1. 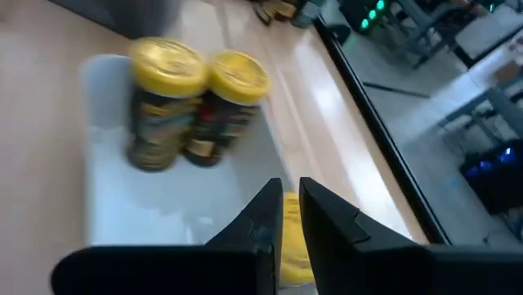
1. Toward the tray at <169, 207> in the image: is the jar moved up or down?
down
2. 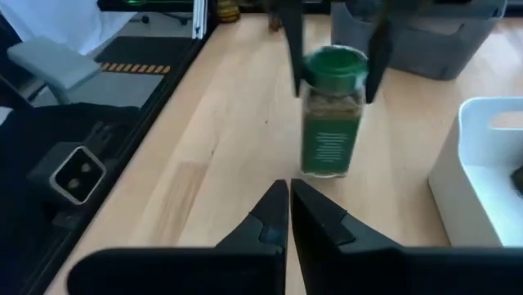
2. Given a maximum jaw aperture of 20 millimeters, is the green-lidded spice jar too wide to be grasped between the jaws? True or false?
true
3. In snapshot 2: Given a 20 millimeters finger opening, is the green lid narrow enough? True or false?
false
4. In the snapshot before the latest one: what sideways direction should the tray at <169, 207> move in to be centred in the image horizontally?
right
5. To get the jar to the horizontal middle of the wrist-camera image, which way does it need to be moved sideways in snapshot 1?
right
